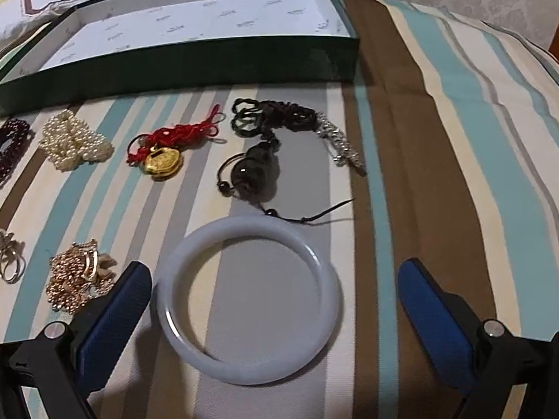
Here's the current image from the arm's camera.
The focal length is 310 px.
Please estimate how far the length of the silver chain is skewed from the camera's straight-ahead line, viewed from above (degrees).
28

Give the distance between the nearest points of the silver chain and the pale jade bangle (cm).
4.5

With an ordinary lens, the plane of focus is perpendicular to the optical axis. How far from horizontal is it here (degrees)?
33

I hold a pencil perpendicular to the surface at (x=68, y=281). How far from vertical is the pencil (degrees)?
8

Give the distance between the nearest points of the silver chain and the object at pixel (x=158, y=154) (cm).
5.3

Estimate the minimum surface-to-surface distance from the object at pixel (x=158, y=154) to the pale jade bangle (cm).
3.9

